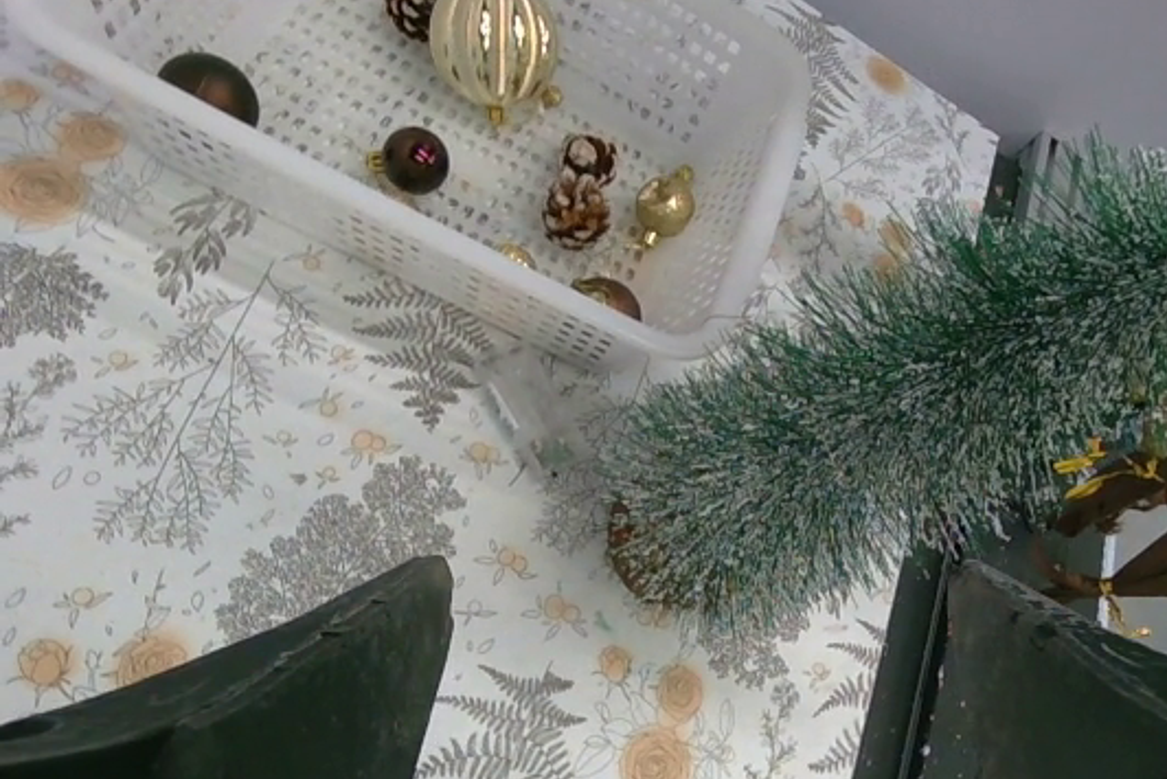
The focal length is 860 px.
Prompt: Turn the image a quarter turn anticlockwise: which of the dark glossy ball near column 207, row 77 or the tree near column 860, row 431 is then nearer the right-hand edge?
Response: the tree

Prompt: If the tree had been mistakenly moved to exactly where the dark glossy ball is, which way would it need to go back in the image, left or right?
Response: right

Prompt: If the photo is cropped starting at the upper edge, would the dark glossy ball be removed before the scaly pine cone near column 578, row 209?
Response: yes

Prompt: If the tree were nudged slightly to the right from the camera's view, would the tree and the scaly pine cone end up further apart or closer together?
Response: further apart

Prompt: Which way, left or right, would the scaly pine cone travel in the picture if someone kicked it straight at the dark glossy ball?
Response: left

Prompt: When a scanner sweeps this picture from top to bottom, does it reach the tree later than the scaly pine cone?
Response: yes

